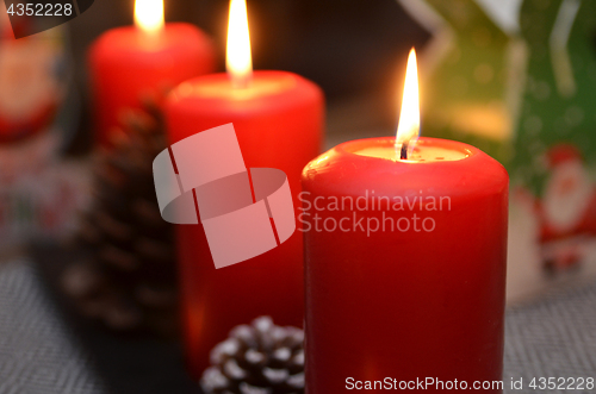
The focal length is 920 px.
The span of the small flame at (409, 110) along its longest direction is 3.3 cm.
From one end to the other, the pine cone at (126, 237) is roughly 9.3 cm.
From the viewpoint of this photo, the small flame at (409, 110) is 28.0 cm away.
